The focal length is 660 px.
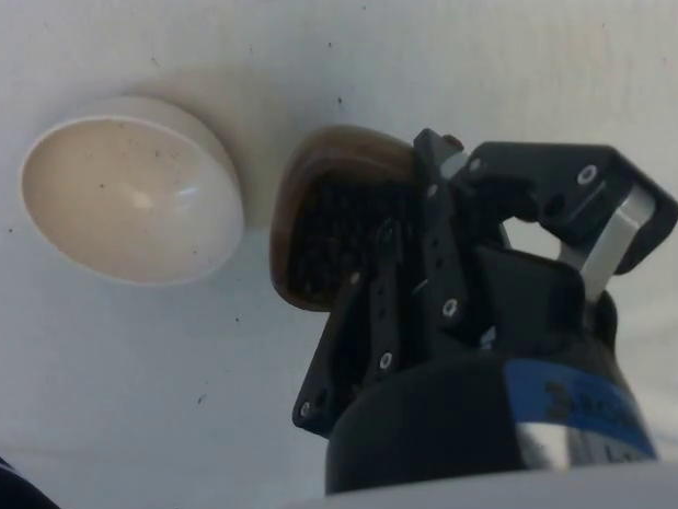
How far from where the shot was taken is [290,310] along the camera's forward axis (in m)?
0.503

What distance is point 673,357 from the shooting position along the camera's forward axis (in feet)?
1.744

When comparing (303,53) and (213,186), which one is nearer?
(303,53)

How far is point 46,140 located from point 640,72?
0.314 metres

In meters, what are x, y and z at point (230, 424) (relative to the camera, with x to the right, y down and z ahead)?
(-0.100, 0.156, 0.612)

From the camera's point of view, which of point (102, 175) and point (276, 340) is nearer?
point (102, 175)

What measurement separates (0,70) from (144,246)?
124 millimetres

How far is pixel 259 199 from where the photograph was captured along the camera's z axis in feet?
1.410

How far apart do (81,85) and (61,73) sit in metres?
0.011

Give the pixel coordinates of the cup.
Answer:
(337, 222)

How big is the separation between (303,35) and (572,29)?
5.47 inches

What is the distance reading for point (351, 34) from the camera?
353mm

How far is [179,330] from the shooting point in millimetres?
522

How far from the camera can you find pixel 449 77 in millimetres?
369

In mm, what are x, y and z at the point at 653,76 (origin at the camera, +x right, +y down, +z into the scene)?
(170, -97, 365)

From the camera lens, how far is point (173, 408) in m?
0.597

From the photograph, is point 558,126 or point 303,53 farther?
point 558,126

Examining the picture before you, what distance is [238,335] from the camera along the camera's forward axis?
0.526 m

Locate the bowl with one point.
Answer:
(129, 189)
